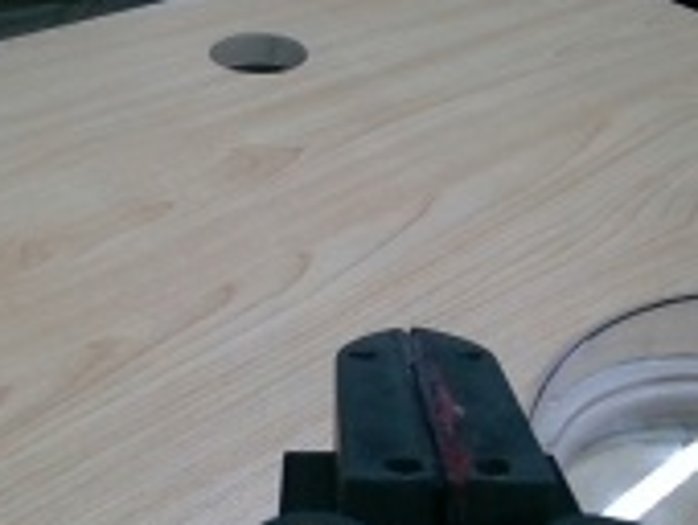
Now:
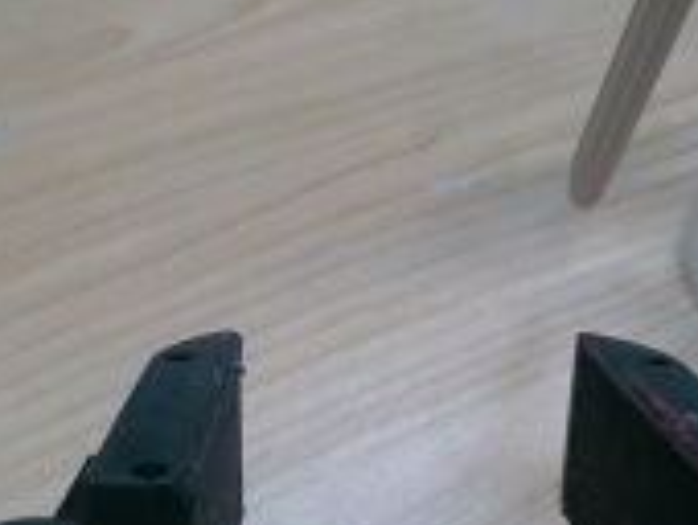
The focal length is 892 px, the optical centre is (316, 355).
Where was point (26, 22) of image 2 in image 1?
out of view
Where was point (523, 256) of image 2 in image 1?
out of view
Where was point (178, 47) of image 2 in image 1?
out of view
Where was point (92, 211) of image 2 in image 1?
out of view
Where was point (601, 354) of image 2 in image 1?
on the gripper
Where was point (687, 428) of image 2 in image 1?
on the gripper
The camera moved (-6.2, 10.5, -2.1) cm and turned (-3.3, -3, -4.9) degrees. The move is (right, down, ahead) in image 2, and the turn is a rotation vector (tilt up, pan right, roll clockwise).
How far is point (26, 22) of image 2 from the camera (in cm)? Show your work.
Match in image 1: out of view, so can't triangulate
Estimated depth ≈ 27.0 cm
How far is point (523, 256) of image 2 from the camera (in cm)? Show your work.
Match in image 1: out of view, so can't triangulate
Estimated depth ≈ 20.8 cm
